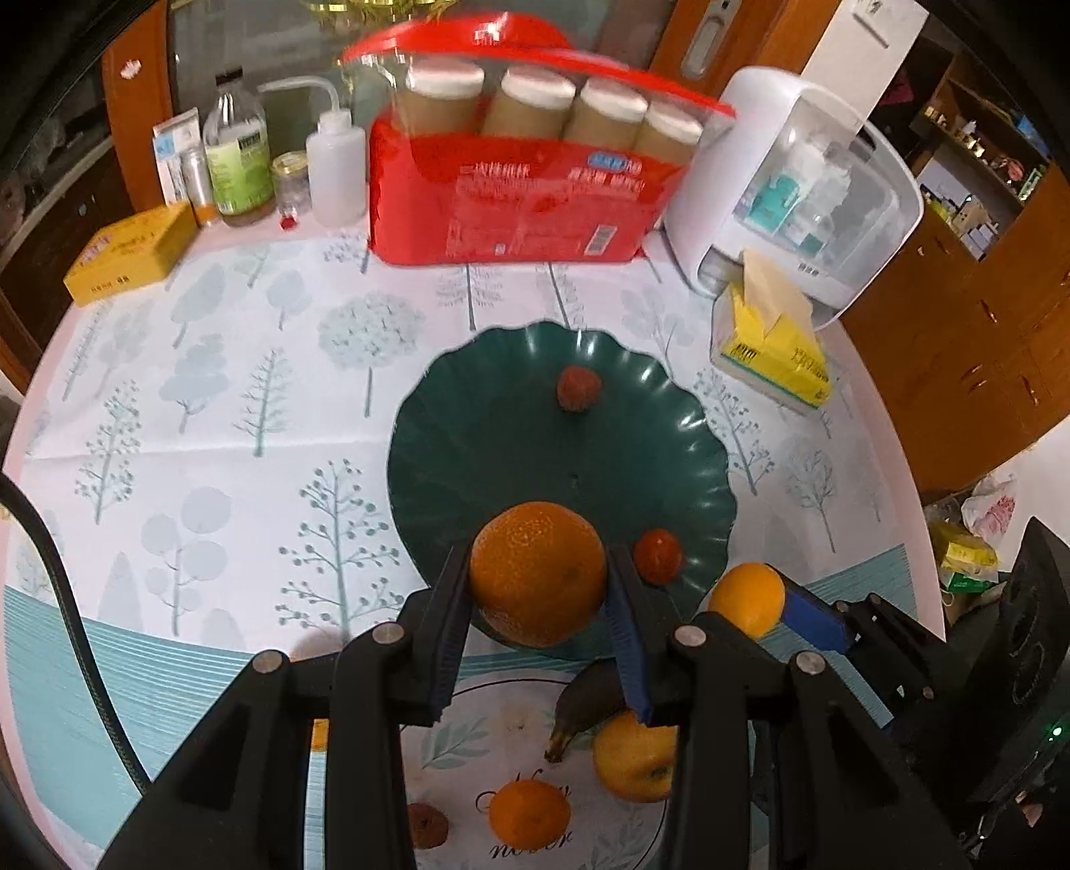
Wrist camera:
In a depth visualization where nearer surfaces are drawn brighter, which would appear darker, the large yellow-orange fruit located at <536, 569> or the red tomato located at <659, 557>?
the red tomato
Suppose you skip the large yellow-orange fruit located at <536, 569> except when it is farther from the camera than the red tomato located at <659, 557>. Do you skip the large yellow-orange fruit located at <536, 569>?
yes
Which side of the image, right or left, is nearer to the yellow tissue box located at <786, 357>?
right
